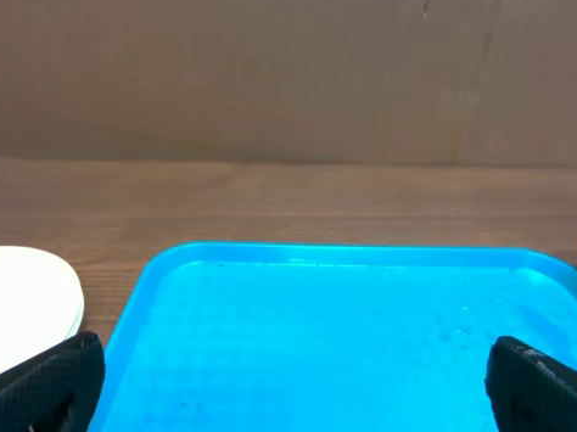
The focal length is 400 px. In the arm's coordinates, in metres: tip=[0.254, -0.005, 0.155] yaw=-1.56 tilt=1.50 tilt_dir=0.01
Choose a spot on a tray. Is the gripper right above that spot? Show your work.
Tray: pixel (309, 338)
Where the gripper would land: below the picture
Offset right in the picture ≈ 0.019 m
Offset up in the picture ≈ 0.152 m
Picture right, in the arm's axes = (cos(yaw), sin(yaw)) = (cos(-1.56), sin(-1.56)) = (0.011, -1.000)
Picture up, in the arm's axes = (-sin(yaw), cos(yaw)) = (1.000, 0.011)
Move = offset right × picture right + offset up × picture up = 0.019 × (0.011, -1.000) + 0.152 × (1.000, 0.011) = (0.152, -0.017) m
Target = tip + move = (0.254, -0.005) + (0.152, -0.017) = (0.406, -0.022) m
Distance to move = √(0.152² + (-0.017)²) = 0.153 m
Lined up (within 0.02 m)? 0.153 ≥ 0.02, so no
